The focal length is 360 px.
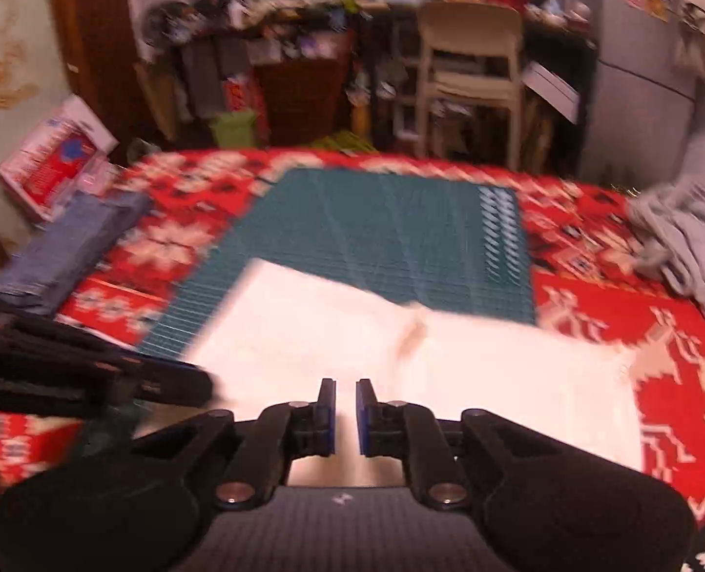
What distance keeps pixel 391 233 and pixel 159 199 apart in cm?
32.9

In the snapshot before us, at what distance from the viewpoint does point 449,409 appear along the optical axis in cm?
18.8

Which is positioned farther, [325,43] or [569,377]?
[325,43]

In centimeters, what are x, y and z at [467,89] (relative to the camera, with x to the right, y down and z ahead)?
(40.5, -68.7, 108.7)

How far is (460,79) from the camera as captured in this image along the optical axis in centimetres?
115.9

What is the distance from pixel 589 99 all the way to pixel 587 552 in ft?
5.390

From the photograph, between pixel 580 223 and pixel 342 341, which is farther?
pixel 580 223

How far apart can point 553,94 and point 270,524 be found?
1659 mm

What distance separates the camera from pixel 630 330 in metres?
0.236

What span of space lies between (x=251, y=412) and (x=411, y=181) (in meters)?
0.338

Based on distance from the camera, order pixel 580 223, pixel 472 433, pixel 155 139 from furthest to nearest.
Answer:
1. pixel 155 139
2. pixel 580 223
3. pixel 472 433

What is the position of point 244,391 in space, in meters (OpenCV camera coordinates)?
(-0.060, 0.059, 0.191)

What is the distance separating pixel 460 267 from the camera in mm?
302

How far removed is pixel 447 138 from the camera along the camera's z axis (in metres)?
1.572

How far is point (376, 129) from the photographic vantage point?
1.589 m

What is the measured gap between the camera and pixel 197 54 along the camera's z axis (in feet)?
6.206

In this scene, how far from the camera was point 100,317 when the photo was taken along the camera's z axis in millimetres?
282

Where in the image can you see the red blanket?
(624, 321)
